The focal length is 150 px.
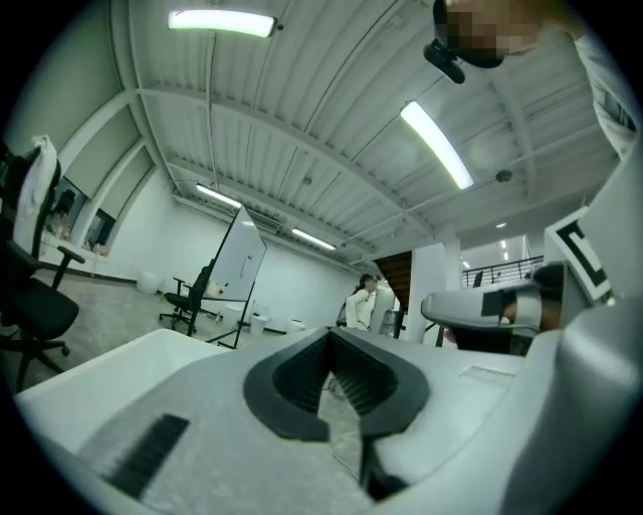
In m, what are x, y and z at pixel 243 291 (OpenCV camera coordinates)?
(-1.089, 0.480, 1.849)

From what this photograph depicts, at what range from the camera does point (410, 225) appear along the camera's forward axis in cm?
283.4

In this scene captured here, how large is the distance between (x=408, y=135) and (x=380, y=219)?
173.2 cm

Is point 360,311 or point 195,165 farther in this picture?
point 195,165

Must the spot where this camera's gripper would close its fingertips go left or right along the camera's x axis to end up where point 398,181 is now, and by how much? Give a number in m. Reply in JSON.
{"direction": "right", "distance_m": 1.060}

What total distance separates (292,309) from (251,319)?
126.8 centimetres

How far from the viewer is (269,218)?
3527mm

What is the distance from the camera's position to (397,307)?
4967mm

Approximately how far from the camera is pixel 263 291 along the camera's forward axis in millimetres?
3990

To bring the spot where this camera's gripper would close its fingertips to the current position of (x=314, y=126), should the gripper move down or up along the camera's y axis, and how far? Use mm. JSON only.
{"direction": "up", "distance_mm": 1612}

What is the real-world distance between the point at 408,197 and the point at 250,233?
2.374 m

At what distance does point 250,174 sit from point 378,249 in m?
3.502

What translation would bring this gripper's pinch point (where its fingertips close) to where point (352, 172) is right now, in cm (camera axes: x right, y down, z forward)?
(34.0, -113.8, 172.2)

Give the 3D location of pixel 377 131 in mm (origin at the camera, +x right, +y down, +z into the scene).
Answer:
(591, -1420, 1404)

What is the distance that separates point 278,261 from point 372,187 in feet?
10.929

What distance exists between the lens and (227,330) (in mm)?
2753

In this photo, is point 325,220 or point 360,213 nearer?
point 360,213

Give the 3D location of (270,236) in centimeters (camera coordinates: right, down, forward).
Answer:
(-151.9, -50.8, 405.4)

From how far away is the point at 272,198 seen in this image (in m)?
3.037

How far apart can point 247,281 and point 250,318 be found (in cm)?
238.6

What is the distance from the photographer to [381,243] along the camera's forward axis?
3805mm

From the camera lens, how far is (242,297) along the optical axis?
72.90 inches

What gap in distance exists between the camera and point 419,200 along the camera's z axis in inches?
85.64

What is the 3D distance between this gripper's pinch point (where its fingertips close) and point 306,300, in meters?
4.646

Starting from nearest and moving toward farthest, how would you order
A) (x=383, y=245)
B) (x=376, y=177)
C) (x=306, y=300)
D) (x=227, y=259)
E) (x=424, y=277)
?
(x=227, y=259) → (x=376, y=177) → (x=424, y=277) → (x=383, y=245) → (x=306, y=300)

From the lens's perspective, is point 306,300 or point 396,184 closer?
point 396,184

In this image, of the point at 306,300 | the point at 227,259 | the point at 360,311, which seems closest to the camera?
the point at 227,259
